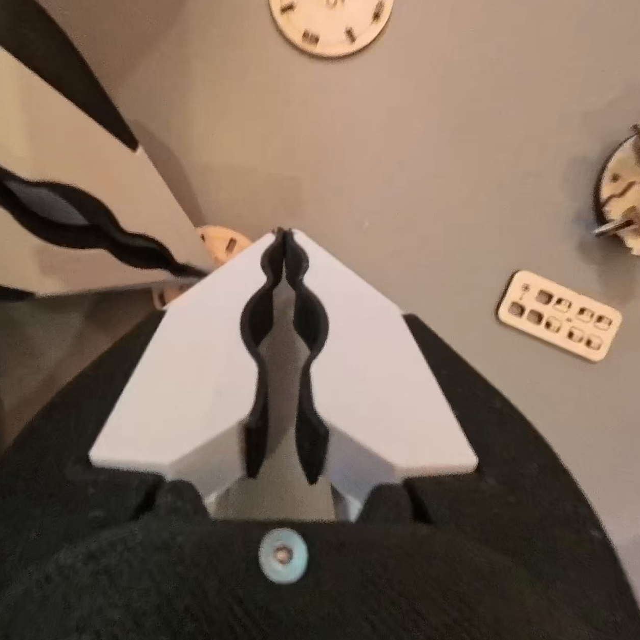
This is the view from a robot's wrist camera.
Measured from the camera, the surface at x=472, y=267 is 8 inches away.
Looking at the surface at x=549, y=368 and the surface at x=69, y=207, the camera sits closer to the surface at x=69, y=207.
The surface at x=156, y=272 has a depth from the camera of 6 inches.
Straight-line distance, the surface at x=370, y=434 to the surface at x=318, y=173: 5 inches.
With the surface at x=370, y=434 set to zero depth, the surface at x=318, y=173 sits at 4 inches.
From the lens, the surface at x=233, y=46 is about 6 inches away.
distance from the surface at x=549, y=368 to the surface at x=69, y=207 is roughly 9 inches
